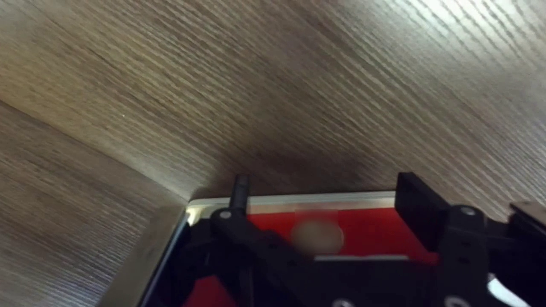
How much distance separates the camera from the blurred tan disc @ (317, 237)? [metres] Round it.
0.18m
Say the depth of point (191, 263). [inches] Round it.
4in
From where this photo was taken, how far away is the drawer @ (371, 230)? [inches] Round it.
7in
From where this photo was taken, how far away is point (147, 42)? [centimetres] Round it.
17cm
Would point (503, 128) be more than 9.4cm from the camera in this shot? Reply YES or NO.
YES
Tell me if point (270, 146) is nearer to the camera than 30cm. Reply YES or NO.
YES
